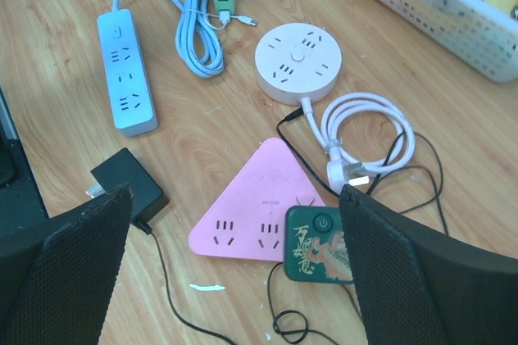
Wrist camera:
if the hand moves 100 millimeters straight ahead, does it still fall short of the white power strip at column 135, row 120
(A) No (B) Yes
B
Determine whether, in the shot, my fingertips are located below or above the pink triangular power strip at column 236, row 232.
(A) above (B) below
A
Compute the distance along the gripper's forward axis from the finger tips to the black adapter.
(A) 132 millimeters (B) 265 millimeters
A
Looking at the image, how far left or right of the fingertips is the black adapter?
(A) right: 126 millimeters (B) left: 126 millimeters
B
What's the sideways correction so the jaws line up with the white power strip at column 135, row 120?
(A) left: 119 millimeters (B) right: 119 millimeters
A
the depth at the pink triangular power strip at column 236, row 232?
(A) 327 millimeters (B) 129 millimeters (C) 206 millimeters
A
